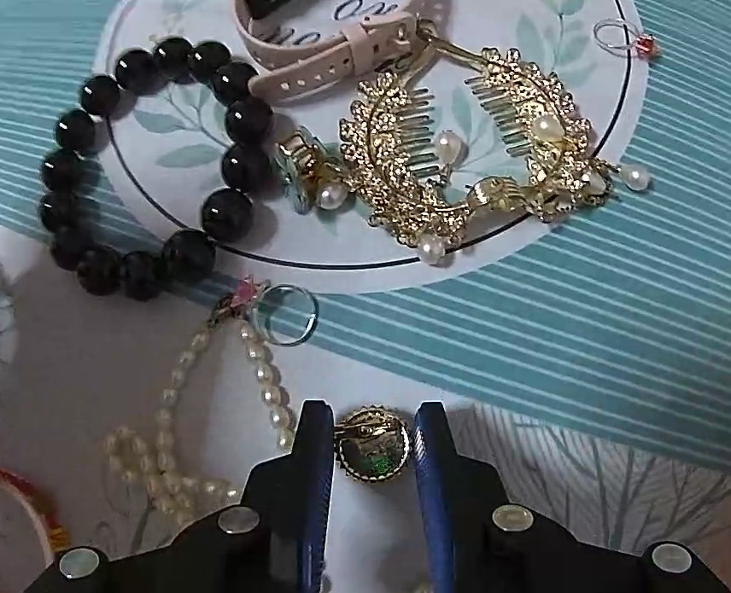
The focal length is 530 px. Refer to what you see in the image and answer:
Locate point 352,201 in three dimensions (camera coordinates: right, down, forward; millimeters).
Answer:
(-4, -27, 150)

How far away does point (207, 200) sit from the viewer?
0.141 metres

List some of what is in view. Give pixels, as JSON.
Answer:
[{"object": "bead bracelet", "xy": [149, 171]}]

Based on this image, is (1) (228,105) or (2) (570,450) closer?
(2) (570,450)

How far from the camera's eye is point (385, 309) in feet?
0.466

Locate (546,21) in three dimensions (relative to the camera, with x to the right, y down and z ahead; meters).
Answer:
(0.063, -0.096, 0.156)

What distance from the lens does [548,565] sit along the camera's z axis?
6.8 centimetres

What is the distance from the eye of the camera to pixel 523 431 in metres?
0.131

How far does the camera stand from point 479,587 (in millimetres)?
69

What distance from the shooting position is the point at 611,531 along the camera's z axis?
0.401ft

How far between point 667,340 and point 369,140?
104mm

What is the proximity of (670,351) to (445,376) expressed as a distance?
6.6 centimetres

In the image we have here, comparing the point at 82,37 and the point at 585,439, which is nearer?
the point at 585,439

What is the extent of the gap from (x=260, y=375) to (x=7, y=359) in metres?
0.099

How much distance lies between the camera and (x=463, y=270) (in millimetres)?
142

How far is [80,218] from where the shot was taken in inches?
6.11

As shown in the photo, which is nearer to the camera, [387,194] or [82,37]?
[387,194]

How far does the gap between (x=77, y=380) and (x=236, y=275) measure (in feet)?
0.210
